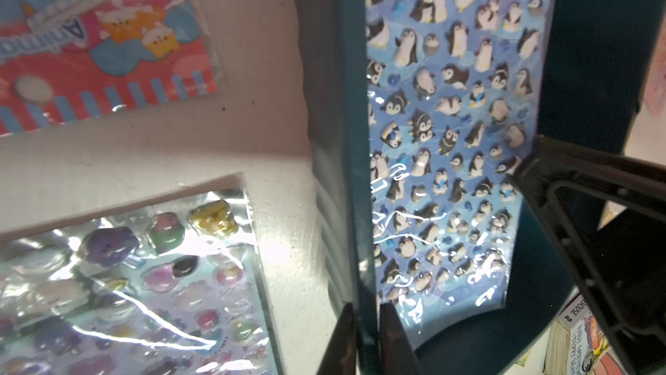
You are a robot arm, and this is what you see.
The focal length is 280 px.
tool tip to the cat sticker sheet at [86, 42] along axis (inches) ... 1
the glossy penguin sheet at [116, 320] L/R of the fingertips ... left
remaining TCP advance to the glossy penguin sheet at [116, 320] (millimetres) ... 11
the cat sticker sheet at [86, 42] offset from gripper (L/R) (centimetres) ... 8 left
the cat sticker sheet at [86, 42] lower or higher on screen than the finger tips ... higher
